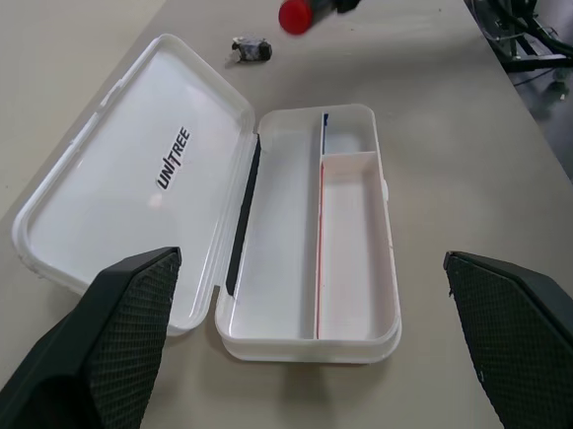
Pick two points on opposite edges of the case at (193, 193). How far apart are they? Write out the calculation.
Physical size ≈ 16.6 cm
Edges: (68, 147), (393, 267)
Apparent size = √((393 − 68)² + (267 − 147)²) = 346 px
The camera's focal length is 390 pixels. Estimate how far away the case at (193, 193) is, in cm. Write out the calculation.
Depth = focal length × physical size / apparent size = 390 × 16.6 / 346 = 18.7 cm
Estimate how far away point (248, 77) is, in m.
0.40
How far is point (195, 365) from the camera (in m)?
0.19
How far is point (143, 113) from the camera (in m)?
0.22
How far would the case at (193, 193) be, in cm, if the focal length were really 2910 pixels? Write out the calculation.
Depth = focal length × physical size / apparent size = 2910 × 16.6 / 346 = 139.6 cm
